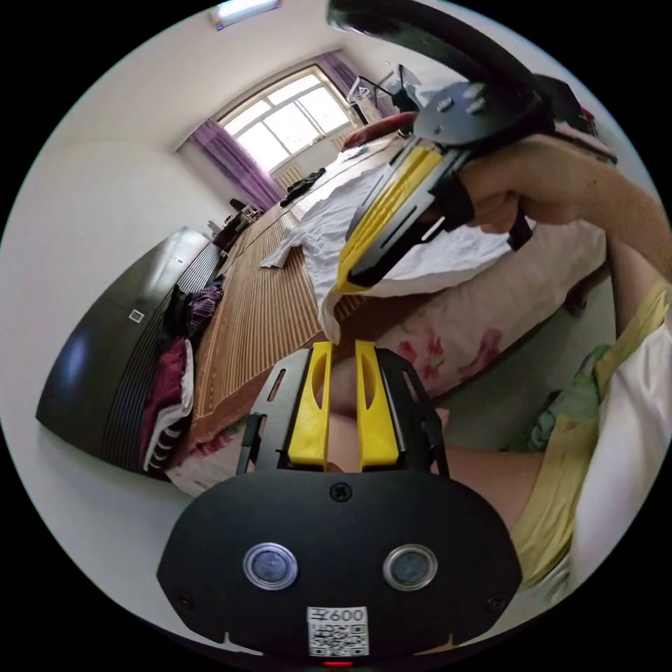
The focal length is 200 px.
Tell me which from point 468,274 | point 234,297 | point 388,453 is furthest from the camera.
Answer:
point 234,297

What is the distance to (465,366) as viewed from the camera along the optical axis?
11.81 inches

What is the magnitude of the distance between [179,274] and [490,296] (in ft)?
7.132

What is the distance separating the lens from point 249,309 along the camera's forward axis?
60.7 cm

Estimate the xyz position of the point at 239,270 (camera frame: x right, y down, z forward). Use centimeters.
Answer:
(-57.4, -41.0, 98.9)

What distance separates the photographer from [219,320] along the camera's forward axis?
2.471ft

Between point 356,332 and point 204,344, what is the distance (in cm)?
74.8

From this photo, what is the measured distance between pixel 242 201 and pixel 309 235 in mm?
4287

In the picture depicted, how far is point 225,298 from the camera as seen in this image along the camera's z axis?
2.847 ft

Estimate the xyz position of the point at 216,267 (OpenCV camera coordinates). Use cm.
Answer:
(-146.0, -88.3, 194.8)

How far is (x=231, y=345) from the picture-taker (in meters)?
0.548

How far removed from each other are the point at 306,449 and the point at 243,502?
0.029 metres

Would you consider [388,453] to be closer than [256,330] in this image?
Yes

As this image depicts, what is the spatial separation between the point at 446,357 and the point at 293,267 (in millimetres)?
499

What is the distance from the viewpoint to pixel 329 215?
25.22 inches

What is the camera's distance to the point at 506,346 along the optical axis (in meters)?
0.288

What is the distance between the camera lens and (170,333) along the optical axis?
2.886 ft

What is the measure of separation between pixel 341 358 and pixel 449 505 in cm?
26.8

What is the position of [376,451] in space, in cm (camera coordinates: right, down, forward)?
(1.3, 3.9, 6.4)

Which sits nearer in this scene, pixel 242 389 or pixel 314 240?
pixel 242 389

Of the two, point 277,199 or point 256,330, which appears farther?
point 277,199

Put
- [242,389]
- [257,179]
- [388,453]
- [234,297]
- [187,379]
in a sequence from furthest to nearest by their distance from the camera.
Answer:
[257,179] > [234,297] > [187,379] > [242,389] > [388,453]

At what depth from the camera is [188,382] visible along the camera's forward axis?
55.5 cm
